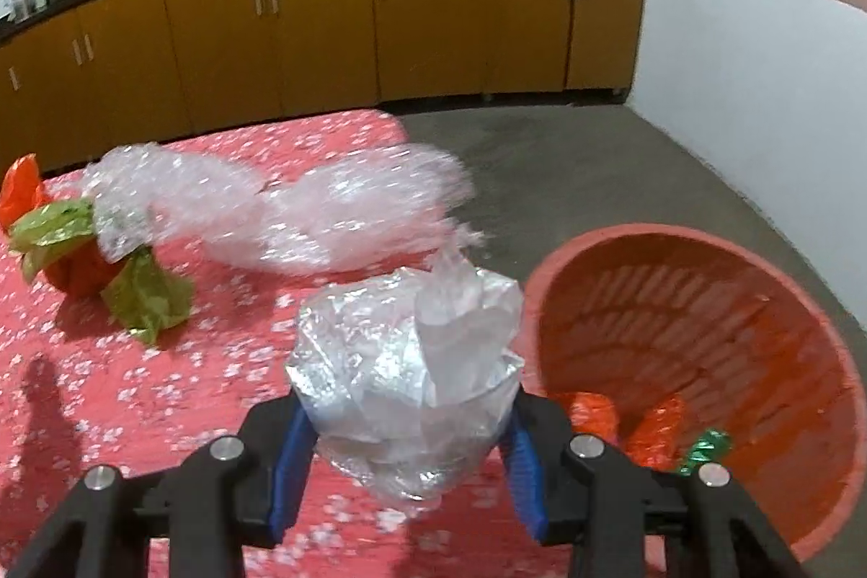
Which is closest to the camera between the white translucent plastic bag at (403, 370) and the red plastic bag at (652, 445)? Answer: The white translucent plastic bag.
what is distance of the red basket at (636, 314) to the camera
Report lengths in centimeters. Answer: ~35.5 cm.
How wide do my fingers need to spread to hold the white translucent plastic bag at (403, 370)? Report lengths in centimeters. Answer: ~4.5 cm.
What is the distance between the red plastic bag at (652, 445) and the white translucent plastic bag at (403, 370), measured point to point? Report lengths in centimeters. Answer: ~39.2 cm.
